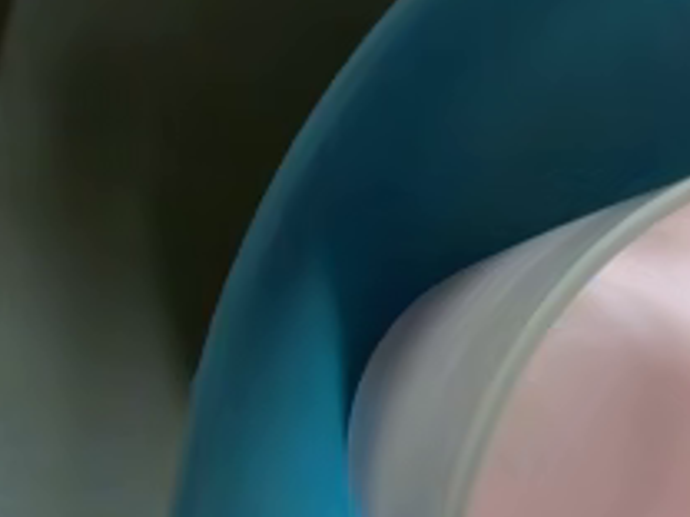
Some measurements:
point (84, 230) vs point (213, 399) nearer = point (213, 399)
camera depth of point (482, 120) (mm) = 151
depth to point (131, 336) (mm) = 162
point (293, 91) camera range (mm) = 167
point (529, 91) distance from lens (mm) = 155
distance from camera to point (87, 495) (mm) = 160
